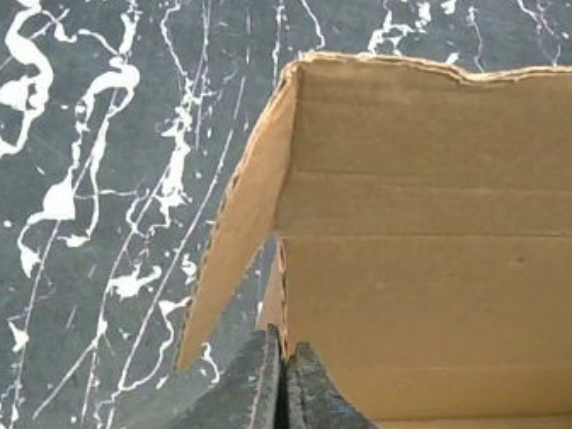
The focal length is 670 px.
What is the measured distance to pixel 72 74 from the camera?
0.325m

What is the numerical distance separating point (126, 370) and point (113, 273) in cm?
4.2

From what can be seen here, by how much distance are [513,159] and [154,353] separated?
0.177m

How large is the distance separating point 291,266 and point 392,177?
0.124 feet

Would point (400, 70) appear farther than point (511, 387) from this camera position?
No

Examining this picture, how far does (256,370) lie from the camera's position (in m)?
0.119

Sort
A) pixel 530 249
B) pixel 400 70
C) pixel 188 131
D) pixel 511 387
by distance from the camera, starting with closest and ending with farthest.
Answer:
pixel 400 70, pixel 530 249, pixel 511 387, pixel 188 131

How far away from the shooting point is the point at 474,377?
226 millimetres

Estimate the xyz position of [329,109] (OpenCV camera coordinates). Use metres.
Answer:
(0.008, -0.018, 0.117)

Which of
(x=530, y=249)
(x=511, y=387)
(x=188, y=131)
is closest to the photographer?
(x=530, y=249)

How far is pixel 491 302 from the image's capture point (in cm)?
17.9

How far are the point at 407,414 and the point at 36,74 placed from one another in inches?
9.00

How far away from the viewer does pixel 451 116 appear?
11.9cm

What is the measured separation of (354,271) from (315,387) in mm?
55

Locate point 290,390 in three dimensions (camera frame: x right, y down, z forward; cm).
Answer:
(0.1, 3.0, 11.2)

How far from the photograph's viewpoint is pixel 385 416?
25.4cm

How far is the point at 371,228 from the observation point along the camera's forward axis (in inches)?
5.77

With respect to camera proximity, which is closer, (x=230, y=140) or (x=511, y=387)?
(x=511, y=387)

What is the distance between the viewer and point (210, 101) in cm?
33.5

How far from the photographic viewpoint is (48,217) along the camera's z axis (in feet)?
0.930

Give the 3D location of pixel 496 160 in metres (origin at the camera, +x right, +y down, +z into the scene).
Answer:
(0.040, -0.010, 0.129)

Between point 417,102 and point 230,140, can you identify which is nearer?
point 417,102

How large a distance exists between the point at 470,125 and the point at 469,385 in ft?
0.456
